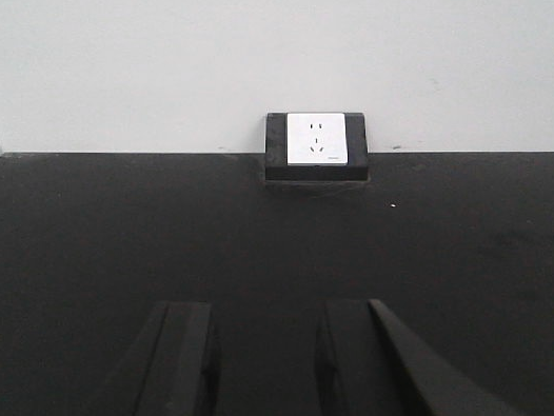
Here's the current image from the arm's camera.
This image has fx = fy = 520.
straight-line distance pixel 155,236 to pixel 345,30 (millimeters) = 382
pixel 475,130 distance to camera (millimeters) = 804
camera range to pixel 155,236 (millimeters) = 641
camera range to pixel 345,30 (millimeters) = 722
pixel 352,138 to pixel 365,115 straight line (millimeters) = 58
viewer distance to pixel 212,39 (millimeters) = 730
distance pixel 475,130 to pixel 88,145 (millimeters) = 601
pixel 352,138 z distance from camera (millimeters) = 758
